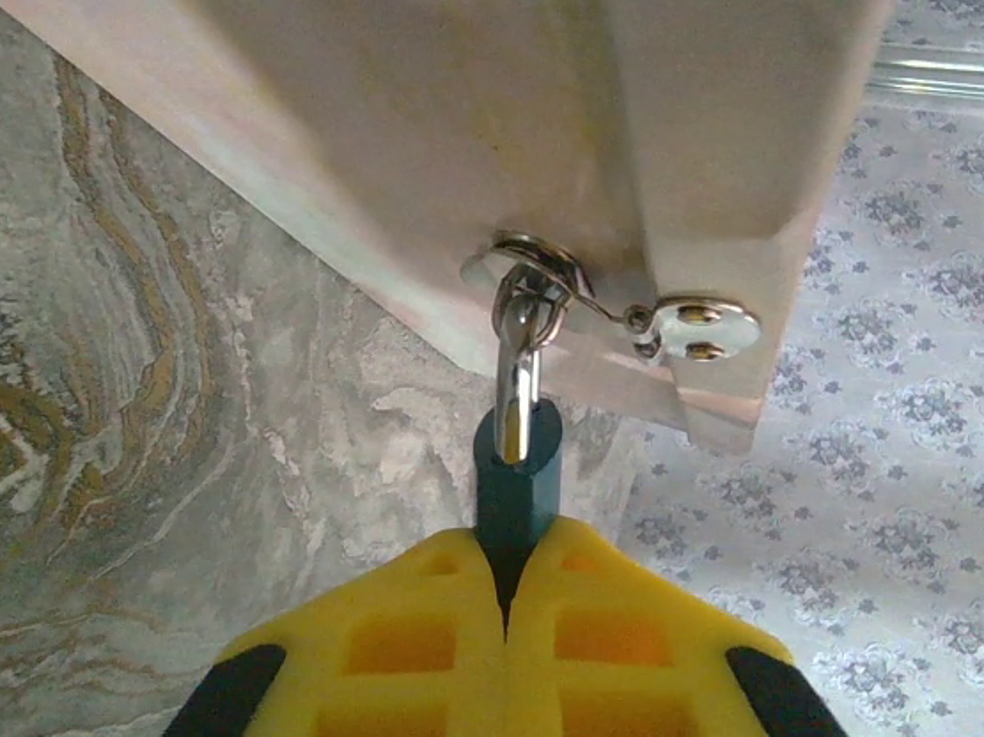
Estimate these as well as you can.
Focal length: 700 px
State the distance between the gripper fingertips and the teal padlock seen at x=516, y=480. 0.7 in.
